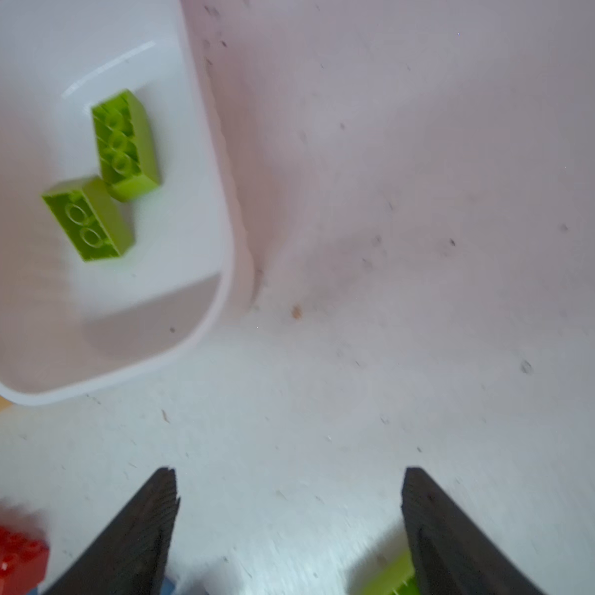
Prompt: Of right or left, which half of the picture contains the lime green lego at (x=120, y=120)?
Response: left

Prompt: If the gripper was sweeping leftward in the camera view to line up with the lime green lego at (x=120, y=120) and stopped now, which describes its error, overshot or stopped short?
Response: stopped short

